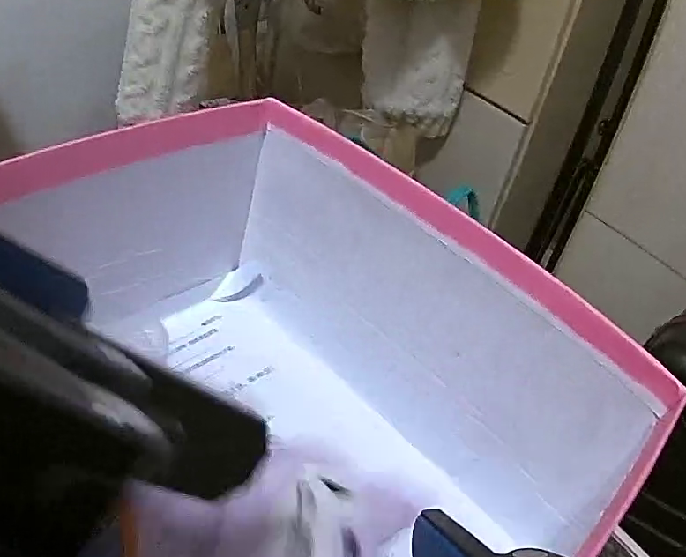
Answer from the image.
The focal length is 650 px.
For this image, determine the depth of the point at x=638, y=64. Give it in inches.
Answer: Its depth is about 32 in.
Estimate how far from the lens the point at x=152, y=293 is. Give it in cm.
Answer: I'd say 29 cm.
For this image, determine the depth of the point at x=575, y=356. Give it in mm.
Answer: Depth: 215 mm.
